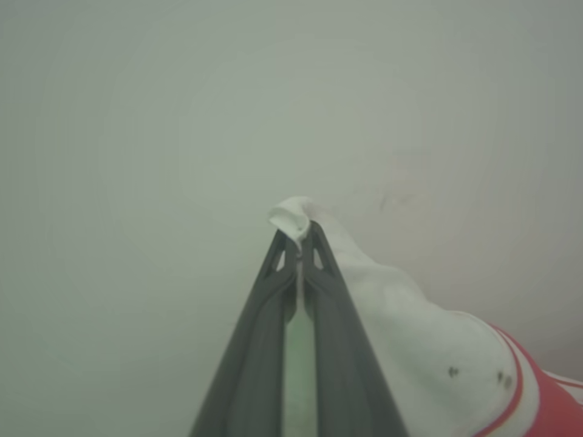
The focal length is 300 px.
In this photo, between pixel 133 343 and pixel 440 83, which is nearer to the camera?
pixel 440 83

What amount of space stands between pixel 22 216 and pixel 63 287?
57 mm

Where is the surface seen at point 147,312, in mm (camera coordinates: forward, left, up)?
(231, 107, -70)

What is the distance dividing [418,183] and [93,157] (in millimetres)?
216

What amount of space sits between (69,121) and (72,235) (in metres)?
0.078

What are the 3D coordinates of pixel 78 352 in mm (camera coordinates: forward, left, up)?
(242, 168, -106)

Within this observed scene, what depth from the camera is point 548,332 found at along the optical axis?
0.783ft

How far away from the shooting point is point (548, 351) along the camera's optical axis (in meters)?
0.245

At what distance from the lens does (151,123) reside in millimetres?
190

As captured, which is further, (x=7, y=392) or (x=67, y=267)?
(x=7, y=392)

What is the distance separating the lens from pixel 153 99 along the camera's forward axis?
18.5cm

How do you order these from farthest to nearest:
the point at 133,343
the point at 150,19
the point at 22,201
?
the point at 133,343, the point at 22,201, the point at 150,19

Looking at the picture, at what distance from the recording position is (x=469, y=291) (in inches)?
8.89

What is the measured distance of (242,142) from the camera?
0.193 metres

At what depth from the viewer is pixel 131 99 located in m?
0.186

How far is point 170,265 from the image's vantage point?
8.63 inches

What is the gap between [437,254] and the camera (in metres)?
0.216

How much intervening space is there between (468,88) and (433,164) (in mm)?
53

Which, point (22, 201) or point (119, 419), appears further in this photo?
point (119, 419)

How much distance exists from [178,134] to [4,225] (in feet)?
0.461

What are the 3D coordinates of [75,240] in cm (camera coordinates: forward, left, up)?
(21.4, 15.0, -1.5)

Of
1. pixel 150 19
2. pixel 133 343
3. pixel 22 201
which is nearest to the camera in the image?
pixel 150 19

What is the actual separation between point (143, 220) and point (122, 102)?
0.251 ft
